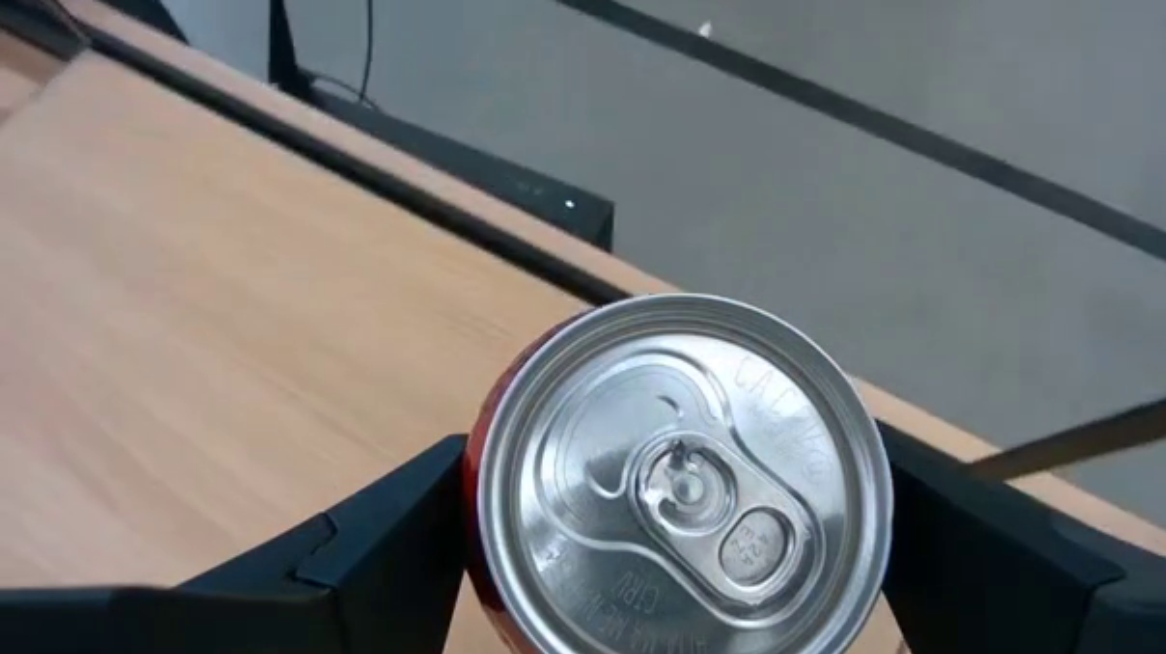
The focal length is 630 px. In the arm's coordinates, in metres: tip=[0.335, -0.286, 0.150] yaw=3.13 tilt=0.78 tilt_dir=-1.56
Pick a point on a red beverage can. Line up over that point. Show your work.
Red beverage can: pixel (674, 481)
Spot straight below the gripper: (672, 457)
Error right in the picture ≈ -0.002 m
Error up in the picture ≈ -0.009 m
Picture right, in the arm's axes = (cos(yaw), sin(yaw)) = (cos(3.13), sin(3.13)) = (-1.000, 0.012)
Picture up, in the arm's axes = (-sin(yaw), cos(yaw)) = (-0.012, -1.000)
Move = error right × picture right + error up × picture up = -0.002 × (-1.000, 0.012) + (-0.009) × (-0.012, -1.000) = (0.002, 0.009) m
Target = tip + move = (0.335, -0.286) + (0.002, 0.009) = (0.337, -0.277) m
Length of the move = √(0.002² + 0.009²) = 0.009 m
Lined up already (within 0.02 m)? 0.009 < 0.02, so yes
